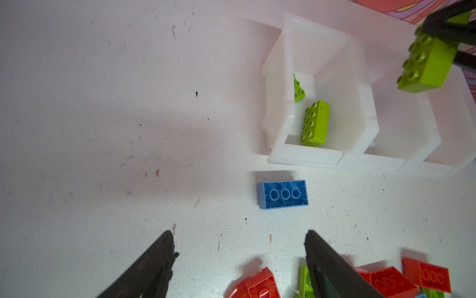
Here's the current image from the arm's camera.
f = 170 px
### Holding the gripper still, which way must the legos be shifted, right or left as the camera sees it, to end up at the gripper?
Left

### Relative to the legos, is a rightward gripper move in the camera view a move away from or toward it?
Toward

